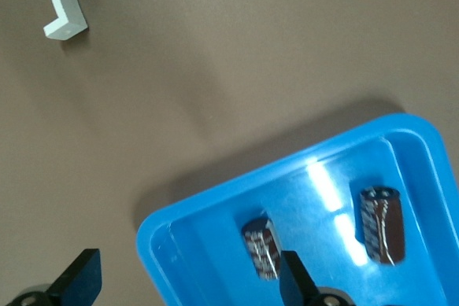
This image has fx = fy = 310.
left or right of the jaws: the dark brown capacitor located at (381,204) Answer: Right.
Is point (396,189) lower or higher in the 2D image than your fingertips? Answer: Higher.
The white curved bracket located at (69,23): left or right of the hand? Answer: Left.
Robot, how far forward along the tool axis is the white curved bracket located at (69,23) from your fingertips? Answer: 3.3 inches.
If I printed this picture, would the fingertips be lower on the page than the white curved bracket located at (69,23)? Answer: Yes.
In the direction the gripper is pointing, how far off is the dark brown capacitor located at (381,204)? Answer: 3.4 inches.
